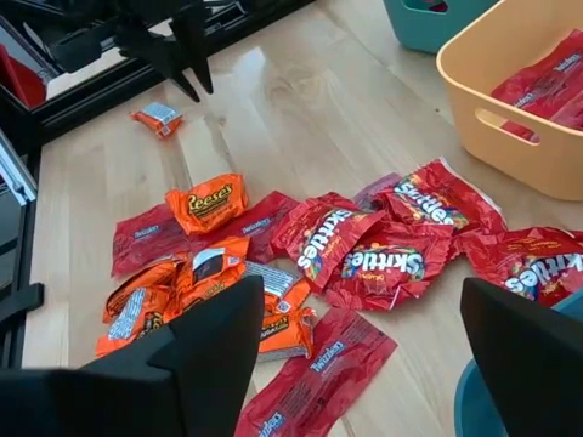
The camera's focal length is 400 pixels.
In the frame, the orange bin located at [576, 164] relative to the candy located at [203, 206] is on the right.
The side of the image the red packet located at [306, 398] must move toward to reach the candy is the left.
Along the camera's depth axis, the orange bin located at [576, 164] relative to the candy is closer.
Vertical direction of the red packet from the orange bin located at [576, 164] in the frame: down
